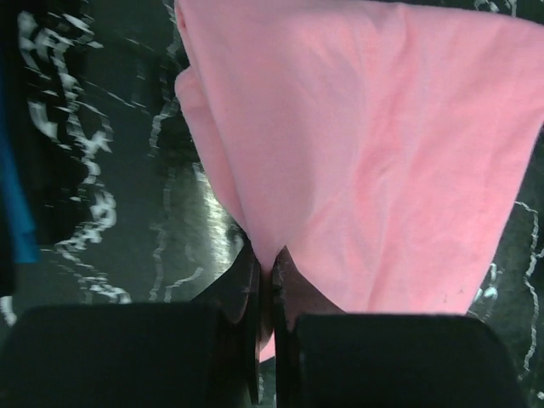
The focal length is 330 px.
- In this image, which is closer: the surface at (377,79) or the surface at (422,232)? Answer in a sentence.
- The closer one is the surface at (377,79).
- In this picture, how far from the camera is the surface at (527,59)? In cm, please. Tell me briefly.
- Close to 18.9 cm.
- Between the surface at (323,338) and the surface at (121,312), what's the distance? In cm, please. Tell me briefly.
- About 2.0 cm.
